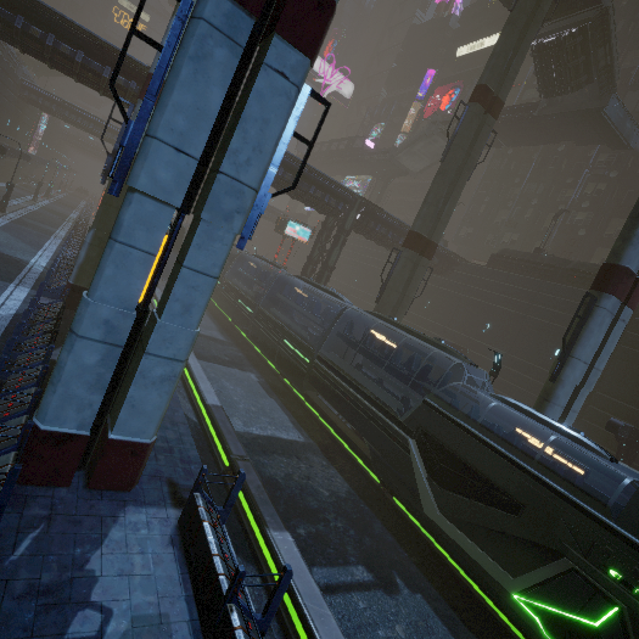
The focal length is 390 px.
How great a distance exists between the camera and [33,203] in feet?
135

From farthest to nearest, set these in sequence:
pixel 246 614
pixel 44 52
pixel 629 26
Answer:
pixel 629 26
pixel 44 52
pixel 246 614

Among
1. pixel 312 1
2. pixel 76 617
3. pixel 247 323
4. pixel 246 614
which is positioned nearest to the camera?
pixel 76 617

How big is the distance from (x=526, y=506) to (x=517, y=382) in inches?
830

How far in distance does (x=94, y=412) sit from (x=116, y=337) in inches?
58.1

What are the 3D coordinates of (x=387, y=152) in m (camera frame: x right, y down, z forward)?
(8.85, -22.18, 51.13)

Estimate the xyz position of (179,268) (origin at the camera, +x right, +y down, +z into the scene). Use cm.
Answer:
(-263, -97, 705)

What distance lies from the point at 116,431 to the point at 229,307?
23.4 meters

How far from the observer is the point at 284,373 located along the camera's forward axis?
21.5 m

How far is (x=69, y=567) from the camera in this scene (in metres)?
5.91

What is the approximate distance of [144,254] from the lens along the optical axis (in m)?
6.57

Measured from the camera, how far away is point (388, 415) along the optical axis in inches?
576

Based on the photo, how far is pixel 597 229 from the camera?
3848 centimetres

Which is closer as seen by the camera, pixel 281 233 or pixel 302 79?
pixel 302 79

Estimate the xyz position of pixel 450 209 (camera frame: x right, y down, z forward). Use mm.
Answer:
(7819, -6671, 23749)

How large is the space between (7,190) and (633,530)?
39.4 meters

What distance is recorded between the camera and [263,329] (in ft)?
80.1

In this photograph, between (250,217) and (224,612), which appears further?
(250,217)

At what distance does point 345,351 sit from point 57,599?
52.0 ft

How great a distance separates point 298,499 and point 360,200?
889 inches

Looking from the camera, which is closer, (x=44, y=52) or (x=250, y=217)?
(x=250, y=217)

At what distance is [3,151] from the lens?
27.3m

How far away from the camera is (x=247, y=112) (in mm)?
6616
